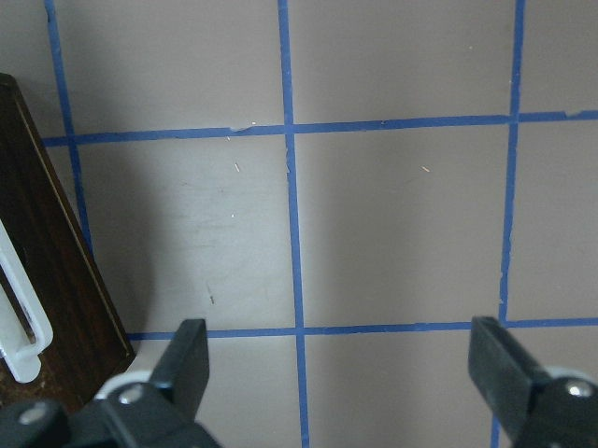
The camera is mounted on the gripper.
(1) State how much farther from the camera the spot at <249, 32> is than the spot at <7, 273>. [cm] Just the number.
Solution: 11.3
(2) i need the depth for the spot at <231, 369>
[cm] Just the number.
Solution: 53.5
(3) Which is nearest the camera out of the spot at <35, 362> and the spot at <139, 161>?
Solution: spot at <35, 362>
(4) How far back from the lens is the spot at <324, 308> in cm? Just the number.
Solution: 51.4
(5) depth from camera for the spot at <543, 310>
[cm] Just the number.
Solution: 50.9
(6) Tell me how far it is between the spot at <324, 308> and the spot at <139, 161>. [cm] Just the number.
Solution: 26.6
